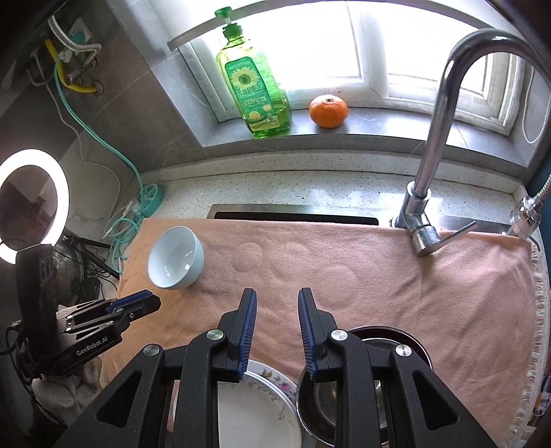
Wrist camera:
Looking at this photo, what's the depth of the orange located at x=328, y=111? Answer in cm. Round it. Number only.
33

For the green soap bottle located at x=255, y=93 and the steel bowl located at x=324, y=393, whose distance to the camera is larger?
green soap bottle

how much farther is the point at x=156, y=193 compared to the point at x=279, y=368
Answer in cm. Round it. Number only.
29

